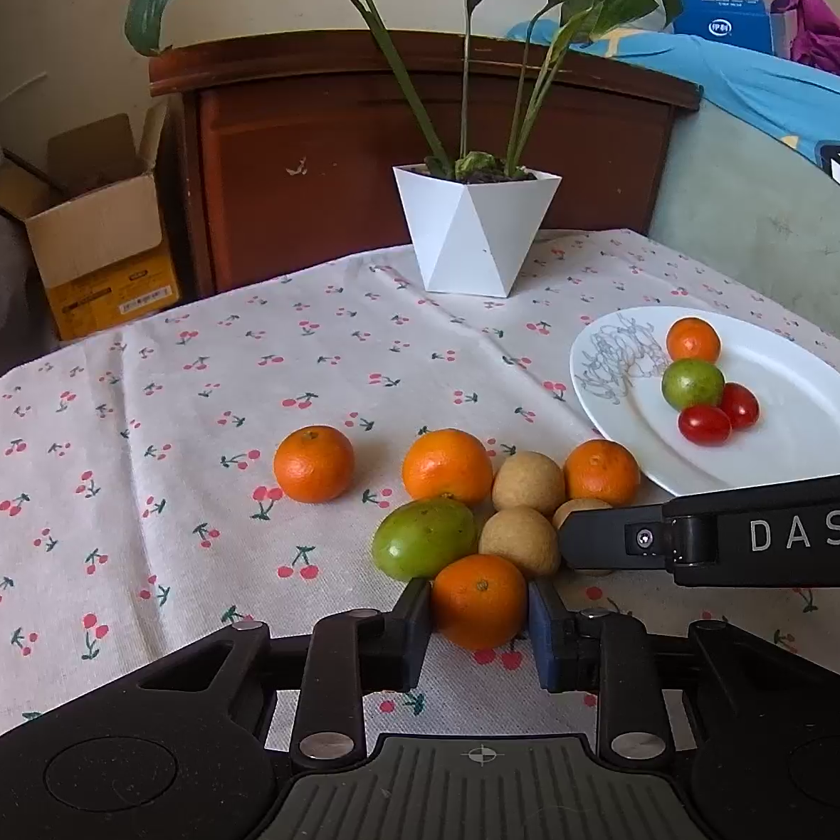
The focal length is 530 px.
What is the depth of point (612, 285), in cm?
38.8
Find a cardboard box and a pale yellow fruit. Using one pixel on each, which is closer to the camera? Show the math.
Cardboard box: at (100, 248), depth ≈ 33.4 cm
Pale yellow fruit: at (516, 534), depth ≈ 16.9 cm
Compare the depths: 16.9 < 33.4
Answer: pale yellow fruit
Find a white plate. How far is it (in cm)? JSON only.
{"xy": [816, 425], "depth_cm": 26.5}
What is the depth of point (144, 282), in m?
0.40
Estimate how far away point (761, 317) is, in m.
0.37
